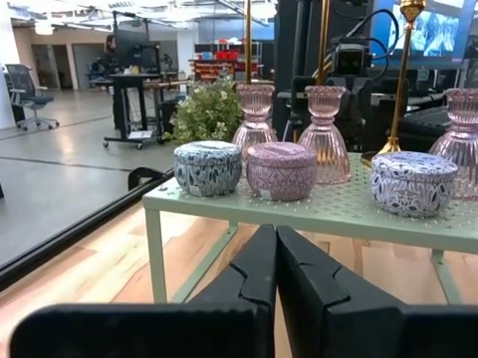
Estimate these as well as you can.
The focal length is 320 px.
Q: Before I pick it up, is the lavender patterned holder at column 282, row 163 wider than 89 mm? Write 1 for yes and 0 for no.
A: 0
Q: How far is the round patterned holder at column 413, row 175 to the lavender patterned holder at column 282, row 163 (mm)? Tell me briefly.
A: Around 109 mm.
